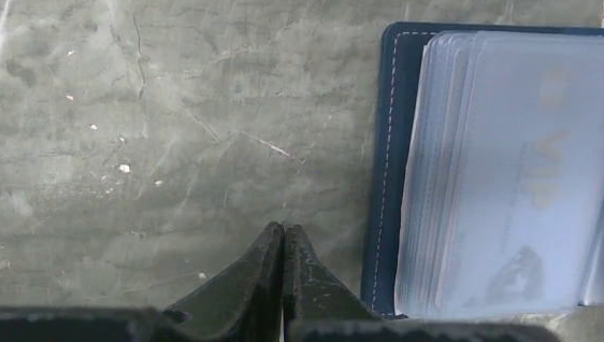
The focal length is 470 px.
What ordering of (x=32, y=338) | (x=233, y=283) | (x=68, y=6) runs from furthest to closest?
1. (x=68, y=6)
2. (x=233, y=283)
3. (x=32, y=338)

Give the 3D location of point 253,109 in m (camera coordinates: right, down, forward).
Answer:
(-0.015, -0.019, 0.144)

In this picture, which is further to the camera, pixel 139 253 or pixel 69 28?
pixel 139 253

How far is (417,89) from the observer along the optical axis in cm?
13.9

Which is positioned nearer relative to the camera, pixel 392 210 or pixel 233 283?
pixel 233 283

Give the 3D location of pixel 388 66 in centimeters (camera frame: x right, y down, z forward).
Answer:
(2.6, -3.1, 14.0)

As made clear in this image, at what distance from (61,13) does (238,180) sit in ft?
0.227

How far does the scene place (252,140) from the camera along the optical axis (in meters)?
0.147

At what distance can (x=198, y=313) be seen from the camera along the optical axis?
3.02 inches

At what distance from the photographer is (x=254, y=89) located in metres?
0.143

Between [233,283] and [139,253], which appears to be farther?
[139,253]

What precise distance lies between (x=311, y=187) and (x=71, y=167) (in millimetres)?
75

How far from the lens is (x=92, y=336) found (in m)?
0.033

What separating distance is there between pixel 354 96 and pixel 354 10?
0.026m

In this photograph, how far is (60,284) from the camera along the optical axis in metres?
0.154

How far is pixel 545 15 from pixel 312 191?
94 millimetres

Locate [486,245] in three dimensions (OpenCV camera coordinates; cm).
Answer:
(6.1, 2.5, 15.2)

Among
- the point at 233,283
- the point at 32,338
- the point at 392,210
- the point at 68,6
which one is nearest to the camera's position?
the point at 32,338

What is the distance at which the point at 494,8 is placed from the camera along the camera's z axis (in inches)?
5.68

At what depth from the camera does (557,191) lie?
0.494 ft

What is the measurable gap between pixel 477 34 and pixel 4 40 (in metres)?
0.133

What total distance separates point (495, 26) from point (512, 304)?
0.095 meters

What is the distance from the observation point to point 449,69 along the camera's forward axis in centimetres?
13.5
